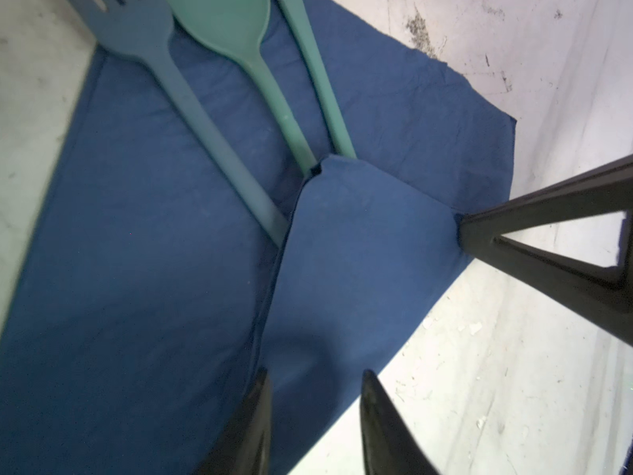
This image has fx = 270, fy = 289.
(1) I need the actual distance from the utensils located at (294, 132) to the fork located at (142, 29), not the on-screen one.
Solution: 2.1in
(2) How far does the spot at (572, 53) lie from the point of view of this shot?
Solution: 8.2in
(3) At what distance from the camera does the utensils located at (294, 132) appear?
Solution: 4.0in
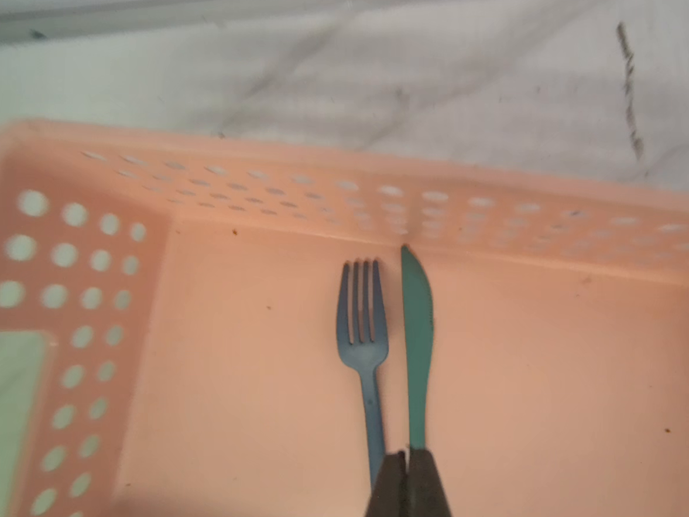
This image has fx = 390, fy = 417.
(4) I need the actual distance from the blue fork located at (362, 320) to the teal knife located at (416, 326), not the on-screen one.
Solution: 1.0in
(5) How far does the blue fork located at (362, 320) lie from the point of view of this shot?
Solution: 7.1in
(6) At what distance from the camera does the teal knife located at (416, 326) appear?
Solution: 7.1in
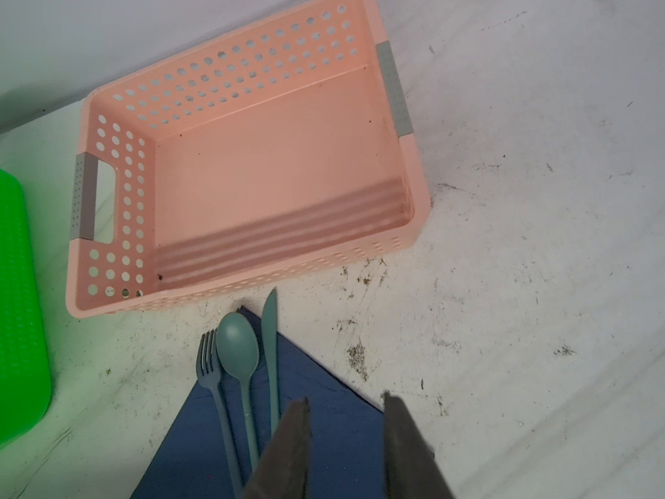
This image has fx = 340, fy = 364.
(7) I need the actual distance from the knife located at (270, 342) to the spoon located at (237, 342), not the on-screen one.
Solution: 1.1in
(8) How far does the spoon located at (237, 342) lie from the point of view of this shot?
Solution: 12.3in
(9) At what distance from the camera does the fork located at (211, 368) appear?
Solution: 12.4in
